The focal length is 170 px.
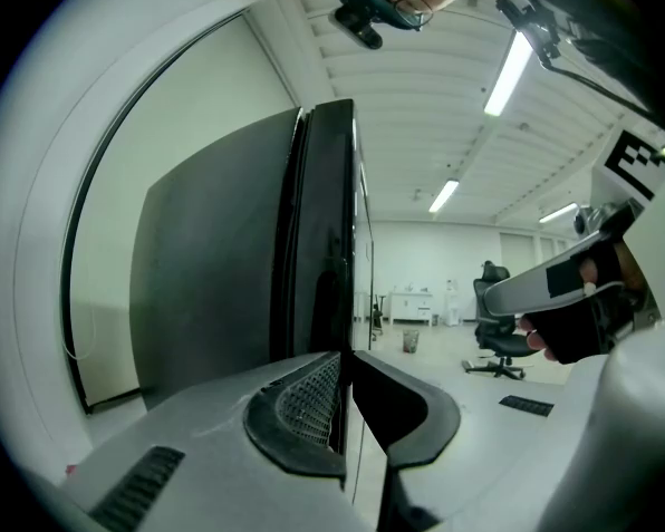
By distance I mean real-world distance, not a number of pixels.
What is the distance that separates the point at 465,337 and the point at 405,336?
171.3 centimetres

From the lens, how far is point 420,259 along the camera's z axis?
423.4 centimetres

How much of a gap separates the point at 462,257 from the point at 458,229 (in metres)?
0.842

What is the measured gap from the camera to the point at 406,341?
2171 millimetres

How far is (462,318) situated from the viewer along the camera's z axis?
3.675 m

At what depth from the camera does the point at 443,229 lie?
422.5cm

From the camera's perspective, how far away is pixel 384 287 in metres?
4.291

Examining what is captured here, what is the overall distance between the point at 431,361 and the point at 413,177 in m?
3.244

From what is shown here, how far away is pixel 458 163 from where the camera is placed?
223.5cm

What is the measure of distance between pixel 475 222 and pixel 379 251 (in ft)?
10.032

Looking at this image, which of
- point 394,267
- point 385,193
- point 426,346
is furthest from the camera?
point 394,267

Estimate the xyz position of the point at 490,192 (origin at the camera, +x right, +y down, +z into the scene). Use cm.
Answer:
(352.3, -169.3, 273.5)

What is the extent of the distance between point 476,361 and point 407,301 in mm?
2349

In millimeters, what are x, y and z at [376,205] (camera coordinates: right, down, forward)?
(1183, -1643, 4339)

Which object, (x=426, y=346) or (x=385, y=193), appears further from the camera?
(x=385, y=193)

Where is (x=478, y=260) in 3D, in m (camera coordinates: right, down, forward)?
(4.139, -0.176, 3.865)

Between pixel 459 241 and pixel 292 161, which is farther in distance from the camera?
pixel 459 241

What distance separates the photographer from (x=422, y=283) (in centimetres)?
410.4

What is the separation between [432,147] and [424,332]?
346.6 cm

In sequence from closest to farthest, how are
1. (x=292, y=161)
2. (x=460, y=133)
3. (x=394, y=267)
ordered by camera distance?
1. (x=292, y=161)
2. (x=460, y=133)
3. (x=394, y=267)

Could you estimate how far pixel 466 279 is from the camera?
12.644 ft

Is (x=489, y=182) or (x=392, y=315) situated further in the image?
(x=392, y=315)

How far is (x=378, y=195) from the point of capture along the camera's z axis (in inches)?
149.95
